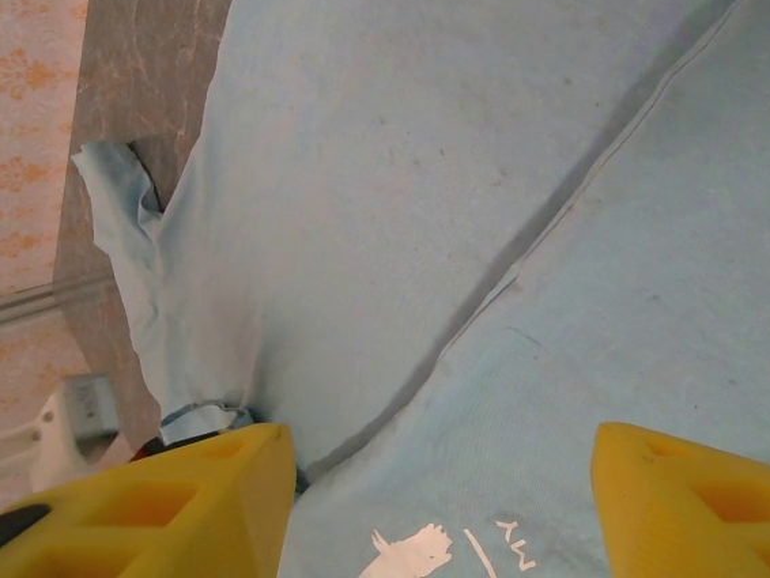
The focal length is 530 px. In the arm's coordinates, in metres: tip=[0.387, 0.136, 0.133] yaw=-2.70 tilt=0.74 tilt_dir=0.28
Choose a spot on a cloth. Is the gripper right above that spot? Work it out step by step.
Cloth: at (422, 85)
Spot straight below the gripper: (674, 266)
Offset right in the picture ≈ -0.107 m
Offset up in the picture ≈ 0.054 m
Picture right, in the arm's axes = (cos(yaw), sin(yaw)) = (cos(-2.70), sin(-2.70)) = (-0.904, -0.427)
Picture up, in the arm's axes = (-sin(yaw), cos(yaw)) = (0.427, -0.904)
Move = offset right × picture right + offset up × picture up = -0.107 × (-0.904, -0.427) + 0.054 × (0.427, -0.904) = (0.120, -0.003) m
Goal = tip + move = (0.387, 0.136) + (0.120, -0.003) = (0.507, 0.133) m
Distance to move = √(0.120² + (-0.003)²) = 0.120 m
Lined up (within 0.02 m)? 0.120 ≥ 0.02, so no
